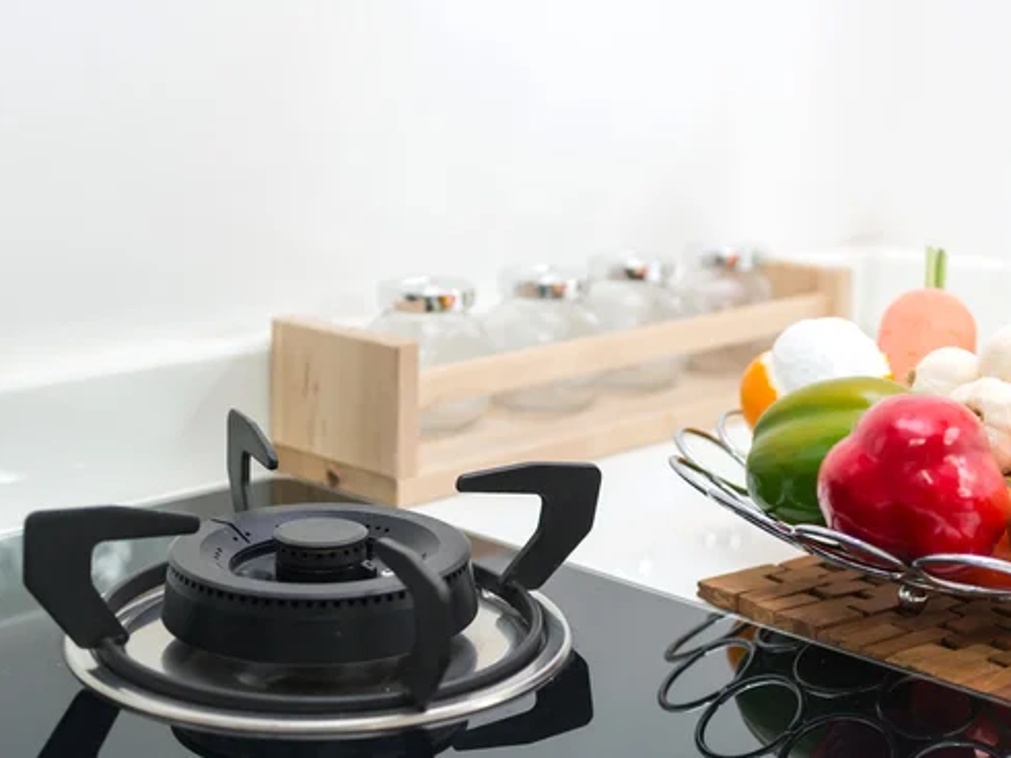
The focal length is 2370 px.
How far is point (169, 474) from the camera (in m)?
1.335
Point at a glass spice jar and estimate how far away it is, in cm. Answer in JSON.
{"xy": [435, 336], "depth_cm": 138.2}
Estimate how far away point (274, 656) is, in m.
1.019
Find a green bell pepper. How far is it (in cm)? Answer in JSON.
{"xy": [806, 441], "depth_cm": 114.7}
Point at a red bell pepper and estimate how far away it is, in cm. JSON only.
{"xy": [915, 480], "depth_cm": 107.4}
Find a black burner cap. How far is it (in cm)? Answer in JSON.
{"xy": [311, 586], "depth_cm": 103.8}
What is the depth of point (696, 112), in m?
1.709
